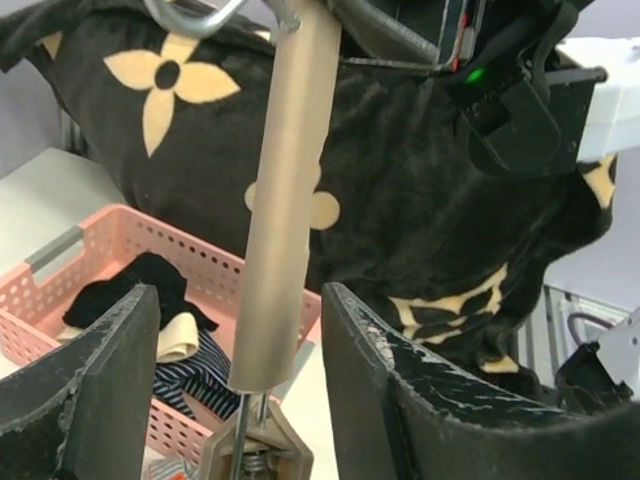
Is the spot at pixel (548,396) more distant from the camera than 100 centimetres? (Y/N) N
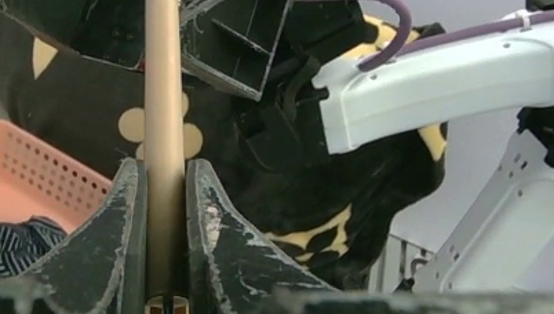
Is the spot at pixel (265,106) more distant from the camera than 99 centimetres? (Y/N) N
